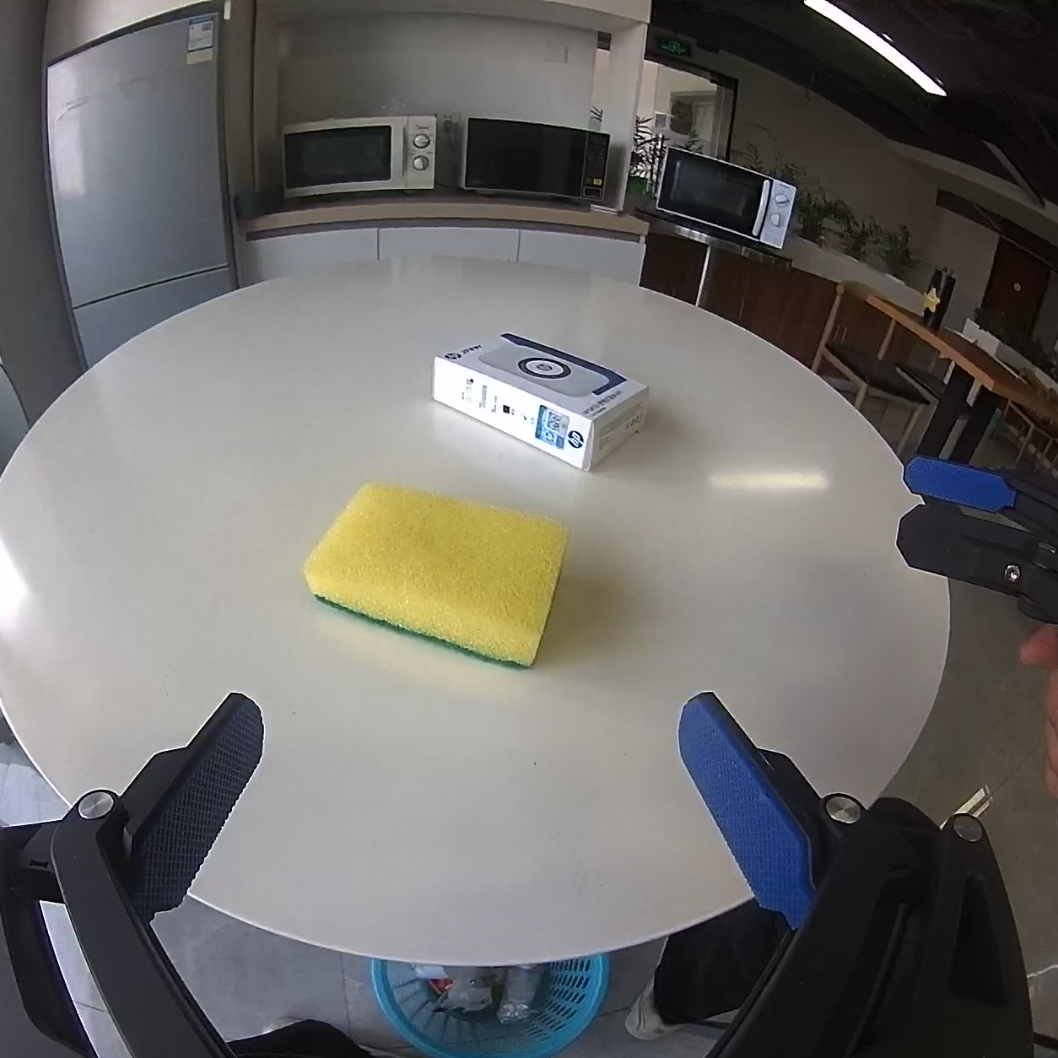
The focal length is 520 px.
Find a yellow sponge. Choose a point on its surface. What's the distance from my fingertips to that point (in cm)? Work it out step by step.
Where the fingertips would meet: at (468, 692), depth ≈ 13.1 cm
Yellow sponge: at (459, 573), depth ≈ 18.6 cm
Ahead = object depth - fingertip depth = 18.6 - 13.1 = 5.5 cm
Right of the fingertips ≈ -0.4 cm
Down from the fingertips ≈ -2.9 cm
Straight-line distance = √(ahead² + right² + down²) = √(5.5² + (-0.4)² + (-2.9)²) = 6.2 cm
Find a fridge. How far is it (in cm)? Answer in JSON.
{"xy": [145, 268], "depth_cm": 101.9}
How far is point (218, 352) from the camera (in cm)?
40.2
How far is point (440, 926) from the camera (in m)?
0.122
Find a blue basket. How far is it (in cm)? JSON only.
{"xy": [571, 991], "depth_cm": 47.2}
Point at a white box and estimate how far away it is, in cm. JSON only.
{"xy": [576, 409], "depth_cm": 26.4}
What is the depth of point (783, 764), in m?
0.076
